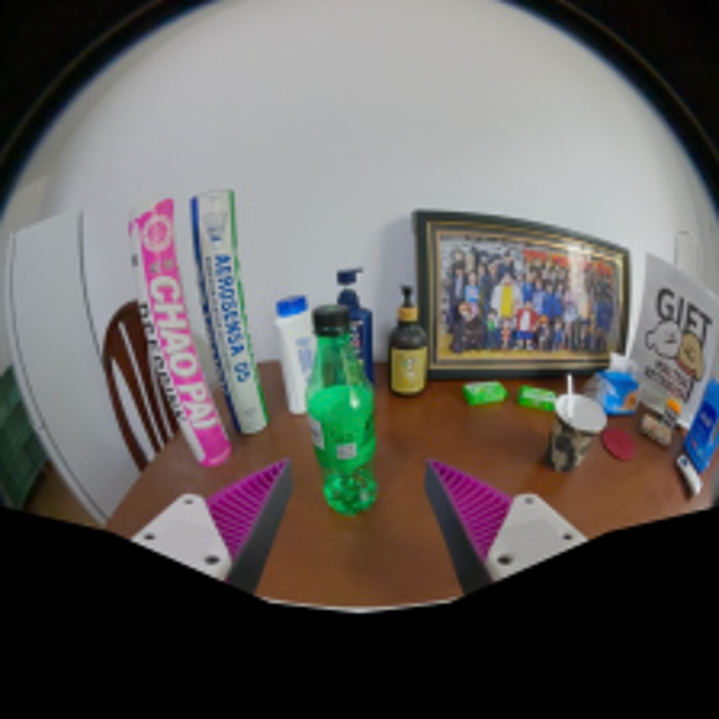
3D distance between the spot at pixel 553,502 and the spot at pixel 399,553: 8.7 inches
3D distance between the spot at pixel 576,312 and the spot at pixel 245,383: 28.1 inches
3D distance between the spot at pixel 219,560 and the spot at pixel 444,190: 25.8 inches
